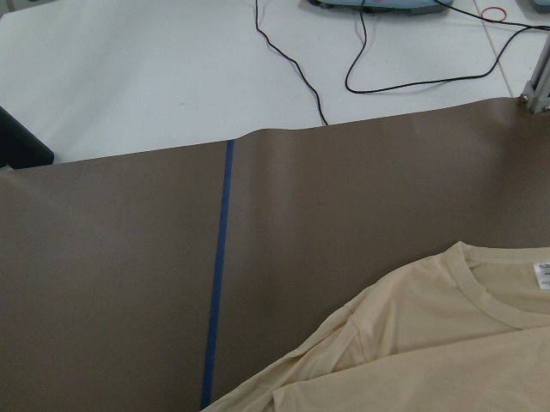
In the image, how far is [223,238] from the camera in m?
0.474

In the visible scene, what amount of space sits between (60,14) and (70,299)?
92.2 centimetres

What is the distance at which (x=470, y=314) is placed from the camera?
1.212 feet

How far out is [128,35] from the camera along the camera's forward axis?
93.4cm

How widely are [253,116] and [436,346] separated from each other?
487mm

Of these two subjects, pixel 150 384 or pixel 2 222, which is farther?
pixel 2 222

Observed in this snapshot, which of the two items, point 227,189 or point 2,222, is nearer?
point 227,189

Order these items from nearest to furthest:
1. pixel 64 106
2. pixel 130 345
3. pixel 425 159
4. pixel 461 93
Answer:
pixel 130 345, pixel 425 159, pixel 461 93, pixel 64 106

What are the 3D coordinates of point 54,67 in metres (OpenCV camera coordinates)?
(-0.524, -0.325, 0.937)

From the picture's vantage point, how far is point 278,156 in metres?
0.516

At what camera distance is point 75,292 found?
0.484m

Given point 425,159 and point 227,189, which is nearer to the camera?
point 425,159

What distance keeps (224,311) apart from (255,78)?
48.6 centimetres

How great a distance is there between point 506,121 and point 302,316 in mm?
326

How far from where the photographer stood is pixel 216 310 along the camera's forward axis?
430 mm

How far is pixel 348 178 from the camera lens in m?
0.475

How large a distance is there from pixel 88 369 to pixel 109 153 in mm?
432

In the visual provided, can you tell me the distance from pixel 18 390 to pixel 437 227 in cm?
49.1

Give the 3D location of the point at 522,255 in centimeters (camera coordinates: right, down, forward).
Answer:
(24.0, 4.9, 38.5)

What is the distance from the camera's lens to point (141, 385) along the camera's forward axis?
408 mm

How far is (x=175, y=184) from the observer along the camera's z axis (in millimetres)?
533

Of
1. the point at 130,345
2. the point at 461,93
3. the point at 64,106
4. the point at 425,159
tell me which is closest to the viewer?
the point at 130,345

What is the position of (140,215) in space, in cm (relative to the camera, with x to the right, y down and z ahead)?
(-17.8, 1.4, 52.1)
